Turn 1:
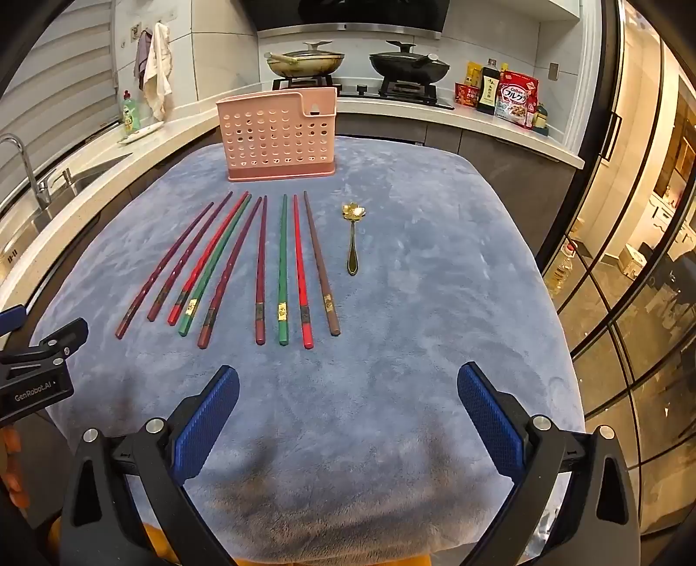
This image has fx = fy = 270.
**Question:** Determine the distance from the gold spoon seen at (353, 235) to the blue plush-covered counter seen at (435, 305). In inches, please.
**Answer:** approx. 4.9 inches

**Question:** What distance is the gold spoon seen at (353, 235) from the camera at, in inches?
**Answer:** approx. 12.1 inches

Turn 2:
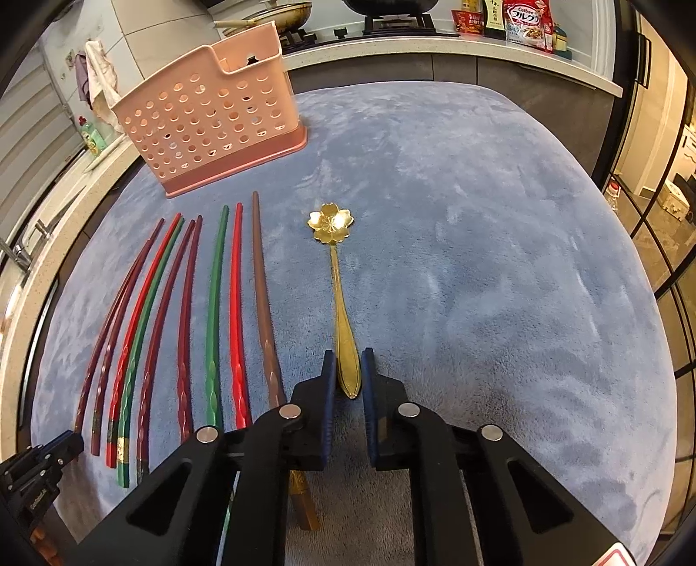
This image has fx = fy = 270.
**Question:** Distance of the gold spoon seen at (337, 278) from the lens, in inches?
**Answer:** approx. 6.0 inches

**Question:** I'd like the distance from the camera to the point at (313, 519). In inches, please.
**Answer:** approx. 3.5 inches

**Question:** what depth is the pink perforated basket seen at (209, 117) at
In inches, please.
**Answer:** approx. 7.5 inches

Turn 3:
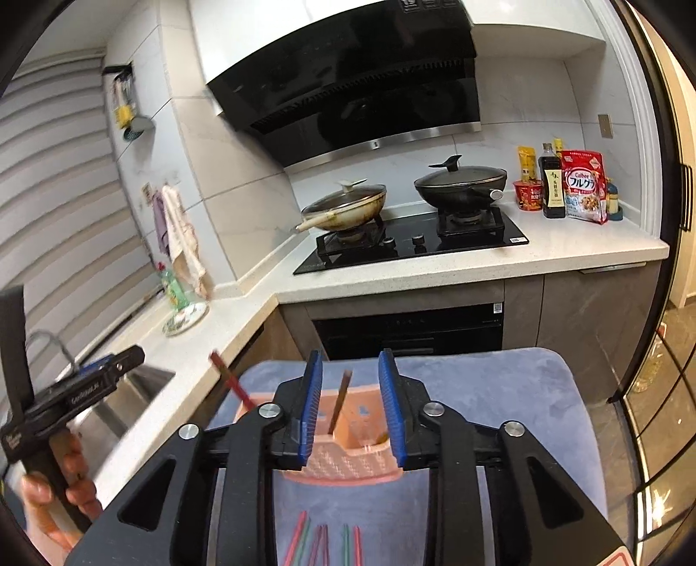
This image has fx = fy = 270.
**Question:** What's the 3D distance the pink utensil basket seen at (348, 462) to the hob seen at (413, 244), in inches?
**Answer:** approx. 27.3 inches

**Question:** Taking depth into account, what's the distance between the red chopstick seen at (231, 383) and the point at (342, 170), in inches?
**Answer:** approx. 42.8 inches

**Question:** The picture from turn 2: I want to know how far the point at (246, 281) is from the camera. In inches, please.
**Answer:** approx. 6.5 inches

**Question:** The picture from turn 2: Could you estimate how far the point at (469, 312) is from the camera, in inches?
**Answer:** approx. 5.1 inches

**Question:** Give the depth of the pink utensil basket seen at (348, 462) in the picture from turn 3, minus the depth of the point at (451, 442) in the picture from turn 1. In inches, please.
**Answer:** 4.5 inches

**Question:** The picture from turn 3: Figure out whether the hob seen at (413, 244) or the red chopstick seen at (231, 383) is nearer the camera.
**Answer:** the red chopstick

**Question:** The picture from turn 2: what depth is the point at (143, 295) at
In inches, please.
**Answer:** approx. 6.9 inches

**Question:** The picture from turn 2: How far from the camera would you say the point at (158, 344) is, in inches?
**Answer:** approx. 6.0 inches

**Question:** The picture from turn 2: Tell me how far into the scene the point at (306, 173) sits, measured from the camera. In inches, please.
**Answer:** approx. 8.5 inches

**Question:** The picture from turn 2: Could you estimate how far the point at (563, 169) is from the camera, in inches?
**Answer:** approx. 6.9 inches

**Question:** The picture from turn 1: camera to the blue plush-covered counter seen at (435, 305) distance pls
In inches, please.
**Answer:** approx. 9.6 inches

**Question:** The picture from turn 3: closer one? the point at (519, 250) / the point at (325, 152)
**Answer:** the point at (519, 250)

